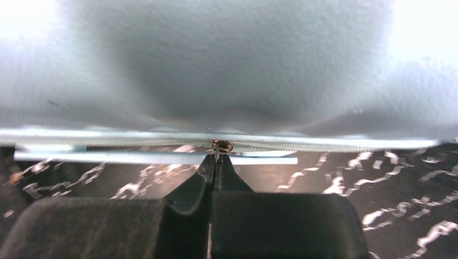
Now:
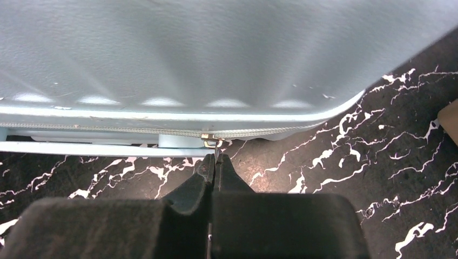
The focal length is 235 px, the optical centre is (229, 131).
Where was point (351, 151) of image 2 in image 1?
[387, 154]
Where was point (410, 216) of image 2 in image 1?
[434, 215]
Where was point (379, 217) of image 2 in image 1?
[407, 215]
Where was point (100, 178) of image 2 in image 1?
[149, 174]
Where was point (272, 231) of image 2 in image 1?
on the gripper
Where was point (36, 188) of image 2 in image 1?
[88, 181]
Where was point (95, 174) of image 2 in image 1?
[144, 170]
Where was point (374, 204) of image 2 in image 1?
[402, 203]
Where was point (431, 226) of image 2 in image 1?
[454, 225]
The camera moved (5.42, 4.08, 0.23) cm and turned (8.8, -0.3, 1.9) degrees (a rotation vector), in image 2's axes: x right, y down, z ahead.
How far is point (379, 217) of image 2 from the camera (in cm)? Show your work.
Same point in image 1: (407, 215)
Lens distortion: small
With the camera's turn undone = (407, 215) rotated by (-8.8, 0.3, -1.9) degrees = (425, 252)
Disparity in x = 425 - 379 = 46 px
Pixels from centre = 425 - 229 = 196 px
Depth = (focal length × move right - pixels from centre × move ahead) / disparity = (235 × 5.42 - 196 × 0.23) / 46 = (1273.7 - 45.08) / 46 = 1228.62 / 46 = 26.7 cm
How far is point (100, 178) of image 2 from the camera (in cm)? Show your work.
Same point in image 1: (149, 174)
Lens distortion: small
With the camera's turn undone = (149, 174) rotated by (-8.8, 0.3, -1.9) degrees = (149, 215)
Disparity in x = 149 - 100 = 49 px
Pixels from centre = 149 - 229 = -80 px
Depth = (focal length × move right - pixels from centre × move ahead) / disparity = (235 × 5.42 - (-80) × 0.23) / 49 = (1273.7 - (-18.4)) / 49 = 1292.1 / 49 = 26.4 cm
